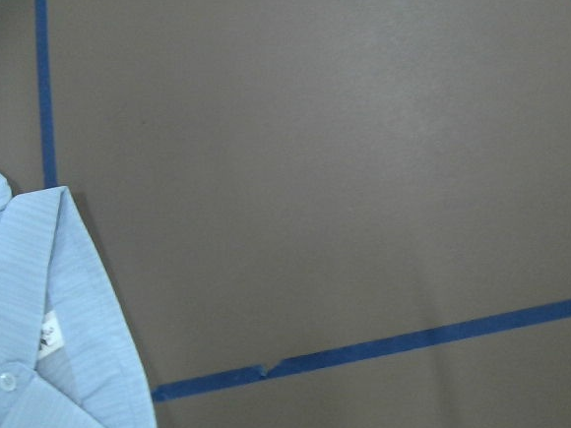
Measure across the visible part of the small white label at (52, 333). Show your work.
Real span ~ 2.5 cm
Edge pixels: (50, 354), (55, 314)
Apparent span = sqrt((55 - 50)**2 + (354 - 314)**2) = 40 px
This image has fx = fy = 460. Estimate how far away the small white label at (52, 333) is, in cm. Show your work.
Depth = focal length * real span / apparent span = 460 * 2.5 / 40 = 28.8 cm
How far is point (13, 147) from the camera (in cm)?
34.0
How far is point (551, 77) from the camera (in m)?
0.310
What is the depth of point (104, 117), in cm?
33.8
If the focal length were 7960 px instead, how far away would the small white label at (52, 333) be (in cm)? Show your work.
Depth = focal length * real span / apparent span = 7960 * 2.5 / 40 = 497.5 cm
